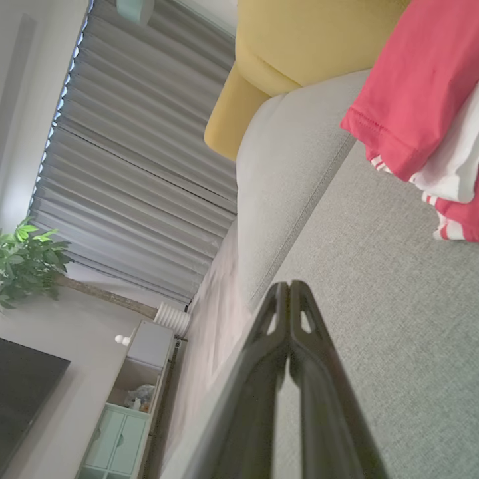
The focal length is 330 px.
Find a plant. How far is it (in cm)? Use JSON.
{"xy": [25, 263], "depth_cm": 286.4}
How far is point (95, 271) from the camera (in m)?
3.81
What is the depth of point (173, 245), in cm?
382.2
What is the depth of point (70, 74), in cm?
297.1
